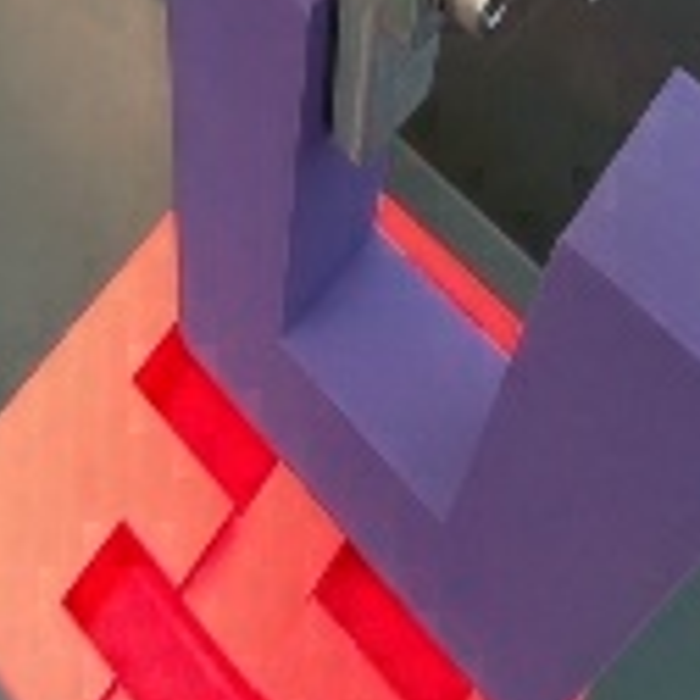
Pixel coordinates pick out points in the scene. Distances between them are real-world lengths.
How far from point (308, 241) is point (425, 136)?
0.332 m

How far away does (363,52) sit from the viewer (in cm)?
12.2

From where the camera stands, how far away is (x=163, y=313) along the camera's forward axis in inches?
15.02

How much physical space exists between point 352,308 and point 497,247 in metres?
0.307

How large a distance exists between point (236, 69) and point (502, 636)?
3.65 inches

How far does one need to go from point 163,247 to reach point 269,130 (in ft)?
0.865

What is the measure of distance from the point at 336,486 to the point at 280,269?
44mm

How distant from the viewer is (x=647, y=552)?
12.9cm

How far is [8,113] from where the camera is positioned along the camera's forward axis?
466mm

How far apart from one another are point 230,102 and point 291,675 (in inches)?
9.15

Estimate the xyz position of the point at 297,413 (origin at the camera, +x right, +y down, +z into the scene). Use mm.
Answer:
(-11, 10, 182)

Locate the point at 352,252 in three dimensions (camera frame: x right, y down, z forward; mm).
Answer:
(0, -15, 181)

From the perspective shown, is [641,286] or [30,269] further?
[30,269]

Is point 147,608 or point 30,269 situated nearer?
point 147,608

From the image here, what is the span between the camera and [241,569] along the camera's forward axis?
359mm

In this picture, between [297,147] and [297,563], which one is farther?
[297,563]

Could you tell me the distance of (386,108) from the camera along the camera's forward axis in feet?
0.439

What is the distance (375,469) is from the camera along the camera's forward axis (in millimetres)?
171

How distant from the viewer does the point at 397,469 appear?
0.547 feet

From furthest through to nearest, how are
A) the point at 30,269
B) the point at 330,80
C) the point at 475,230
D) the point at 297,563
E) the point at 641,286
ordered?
1. the point at 475,230
2. the point at 30,269
3. the point at 297,563
4. the point at 330,80
5. the point at 641,286

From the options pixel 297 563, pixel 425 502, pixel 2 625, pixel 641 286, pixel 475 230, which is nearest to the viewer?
pixel 641 286

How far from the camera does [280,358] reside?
6.91 inches

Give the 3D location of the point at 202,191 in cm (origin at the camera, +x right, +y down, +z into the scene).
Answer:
(-2.8, -2.3, 16.3)
